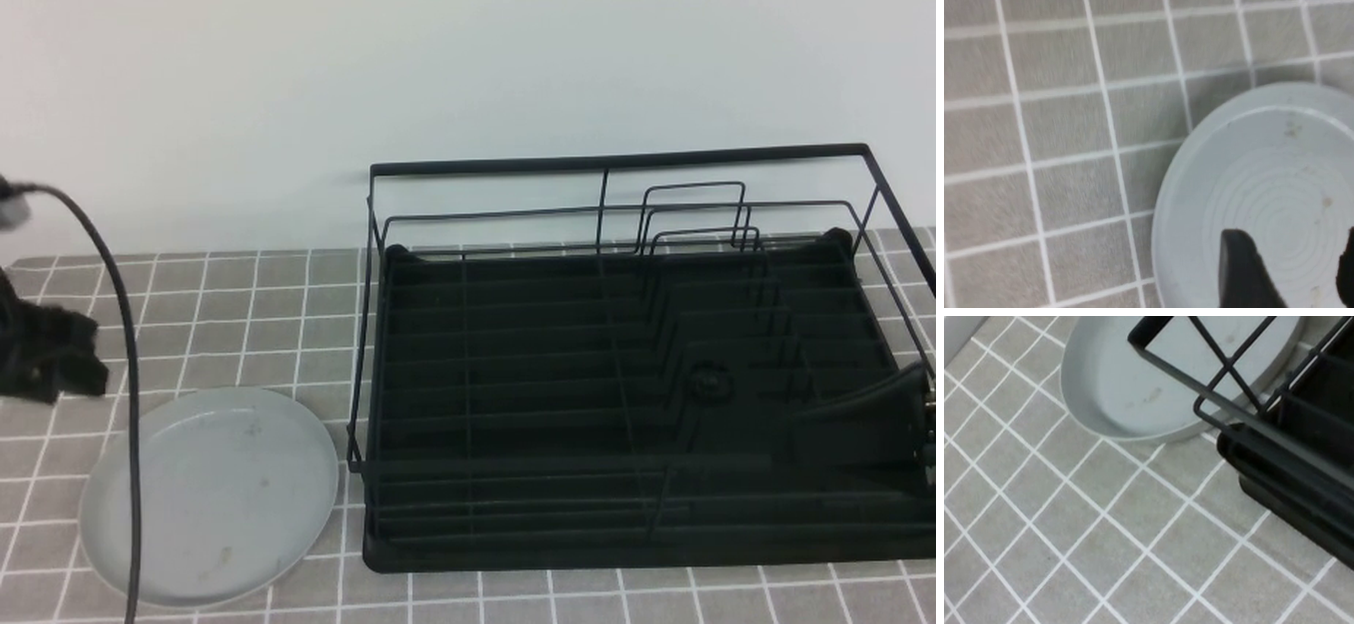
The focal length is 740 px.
Please report the distance between the lens and the surface at (1210, 494).
0.440 metres

Tell me the distance between the surface at (1022, 448) and the surface at (1152, 592).
0.186 metres

How far off is the surface at (1104, 454) from the surface at (1210, 494)?
0.098 metres

